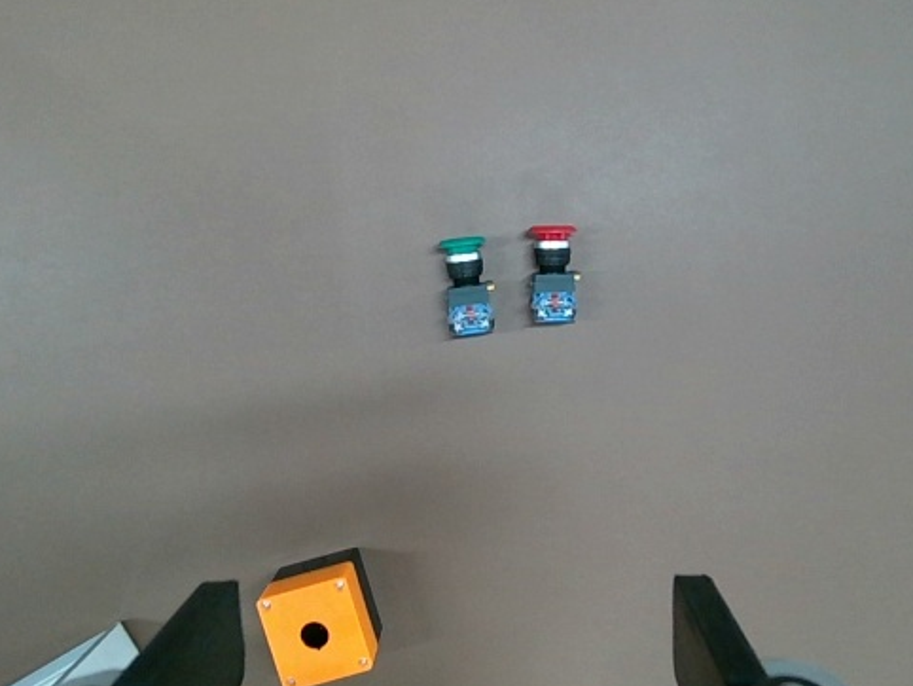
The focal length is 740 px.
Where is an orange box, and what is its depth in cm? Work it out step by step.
Pixel: (319, 614)
Opposite edges: (303, 561), (336, 678)
Apparent size = √((336 − 303)² + (678 − 561)²) = 122 px
Real size ≈ 9.7 cm
Depth = focal length × real size / apparent size = 740 × 9.7 / 122 = 58.8 cm
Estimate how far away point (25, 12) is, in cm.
57.9
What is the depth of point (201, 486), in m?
0.615
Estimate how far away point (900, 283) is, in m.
0.617
